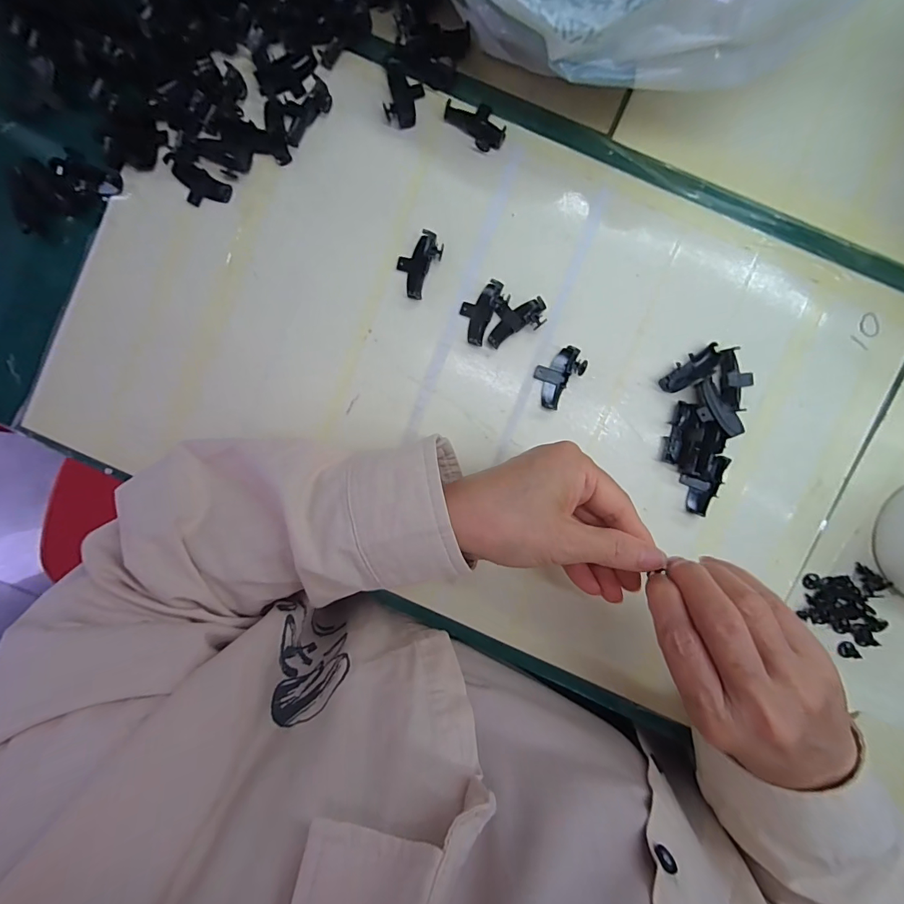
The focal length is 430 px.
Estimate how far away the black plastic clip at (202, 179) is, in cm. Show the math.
Opposite edges: (163, 157), (229, 202)
Real size ≈ 5.3 cm
Apparent size = sqrt((229 - 163)^2 + (202 - 157)^2) = 80 px
Distance from the camera = focal length * real size / apparent size = 430 * 5.3 / 80 = 28.5 cm
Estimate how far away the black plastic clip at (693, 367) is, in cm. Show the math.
Opposite edges: (659, 387), (721, 354)
Real size ≈ 4.6 cm
Apparent size = sqrt((721 - 659)^2 + (387 - 354)^2) = 70 px
Distance from the camera = focal length * real size / apparent size = 430 * 4.6 / 70 = 28.3 cm
